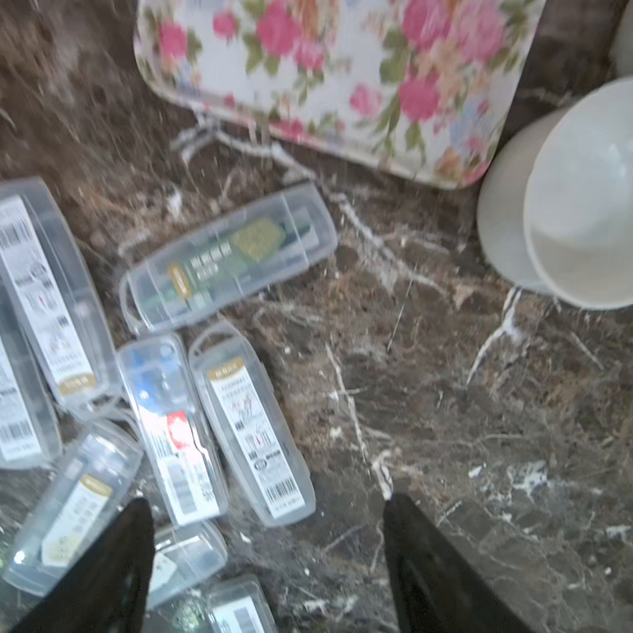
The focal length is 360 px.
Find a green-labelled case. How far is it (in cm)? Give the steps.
Position in the image: (229, 257)
Opposite edges: (121, 312), (329, 212)
Span in the image = sqrt((329 - 121)**2 + (312 - 212)**2) = 231 px
True span ~ 14.4 cm
Depth = focal length * true span / span in the image = 360 * 14.4 / 231 = 22.4 cm
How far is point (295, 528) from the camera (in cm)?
27.4
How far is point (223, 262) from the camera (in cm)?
21.5
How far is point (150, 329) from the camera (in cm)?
22.4
